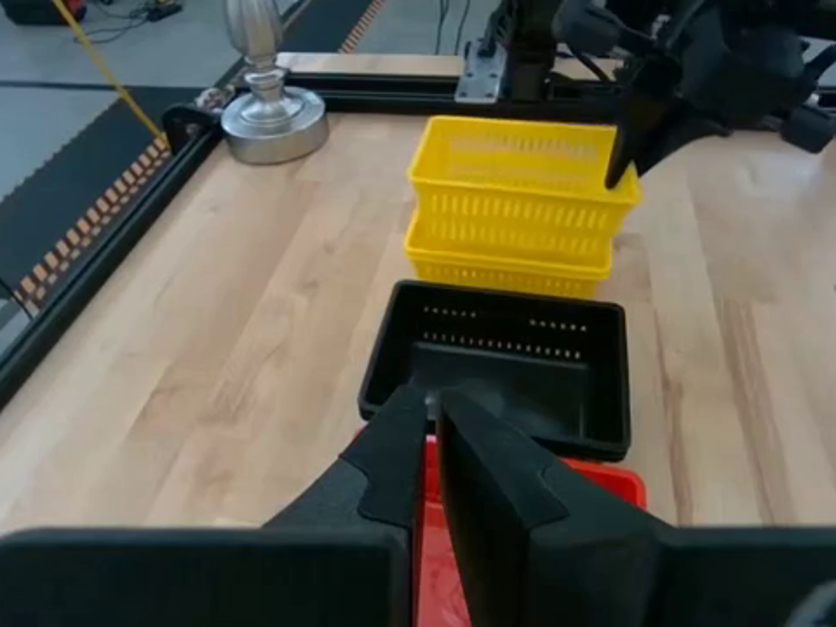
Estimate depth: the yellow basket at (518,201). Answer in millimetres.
399 millimetres, roughly.
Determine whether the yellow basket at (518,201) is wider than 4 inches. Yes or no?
Yes.
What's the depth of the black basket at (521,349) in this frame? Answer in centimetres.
That's 41.5 centimetres.
